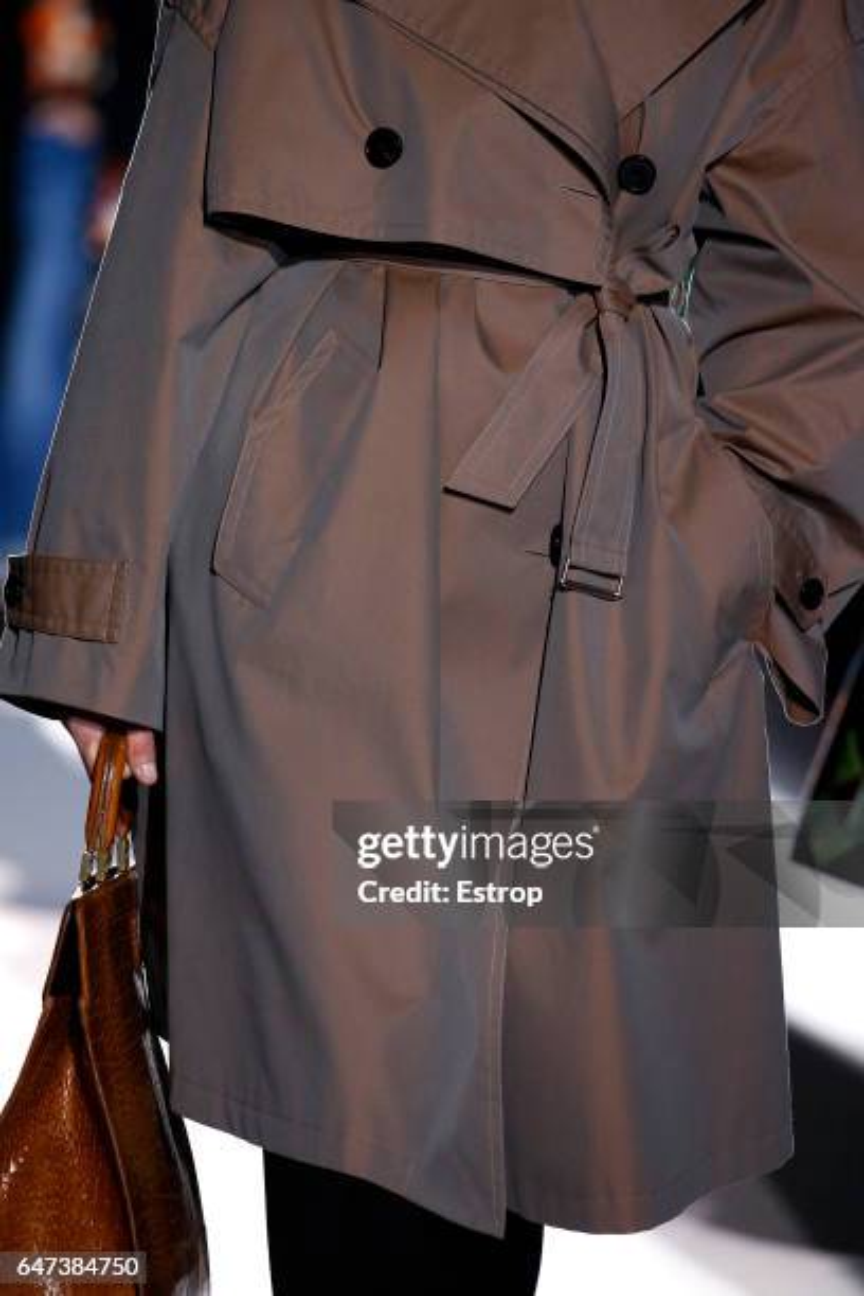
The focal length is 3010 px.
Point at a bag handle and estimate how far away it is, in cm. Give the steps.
Pixel: (106, 814)
Edges: (100, 882), (113, 729)
Span in pixels = sqrt((113 - 100)**2 + (882 - 729)**2) = 154 px
Physical span ~ 12.0 cm
Distance from the camera = focal length * physical span / span in pixels = 3010 * 12.0 / 154 = 234.5 cm
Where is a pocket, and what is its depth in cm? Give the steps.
Pixel: (297, 445)
Edges: (238, 589), (369, 276)
Span in pixels = sqrt((369 - 238)**2 + (589 - 276)**2) = 339 px
Physical span ~ 26.2 cm
Distance from the camera = focal length * physical span / span in pixels = 3010 * 26.2 / 339 = 232.6 cm
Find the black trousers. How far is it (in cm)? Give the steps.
Pixel: (384, 1242)
Edges: (267, 1216), (538, 1273)
Span in pixels = sqrt((538 - 267)**2 + (1273 - 1216)**2) = 277 px
Physical span ~ 21.9 cm
Distance from the camera = focal length * physical span / span in pixels = 3010 * 21.9 / 277 = 238.0 cm
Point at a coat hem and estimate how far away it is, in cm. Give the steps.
Pixel: (522, 1203)
Edges: (174, 1106), (780, 1165)
Span in pixels = sqrt((780 - 174)**2 + (1165 - 1106)**2) = 609 px
Physical span ~ 47.0 cm
Distance from the camera = focal length * physical span / span in pixels = 3010 * 47.0 / 609 = 232.3 cm
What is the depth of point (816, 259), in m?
2.608
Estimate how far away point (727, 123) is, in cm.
253.9
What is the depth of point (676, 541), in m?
2.396
